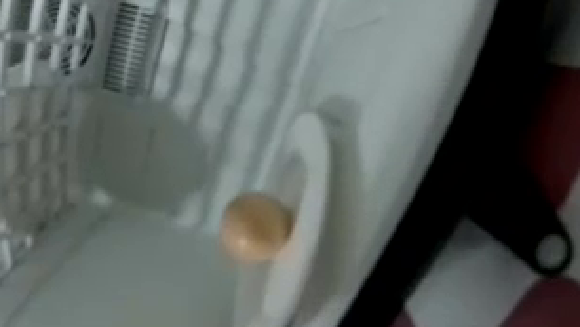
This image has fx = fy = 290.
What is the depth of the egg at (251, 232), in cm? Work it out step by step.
Real size ≈ 3.8 cm
Edges: (239, 258), (271, 196)
Size in pixels = √((271 - 239)² + (258 - 196)²) = 70 px
Distance from the camera = focal length · real size / size in pixels = 290 · 3.8 / 70 = 15.7 cm
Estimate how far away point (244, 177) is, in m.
0.297
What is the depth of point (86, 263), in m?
0.216
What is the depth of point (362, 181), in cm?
11.5
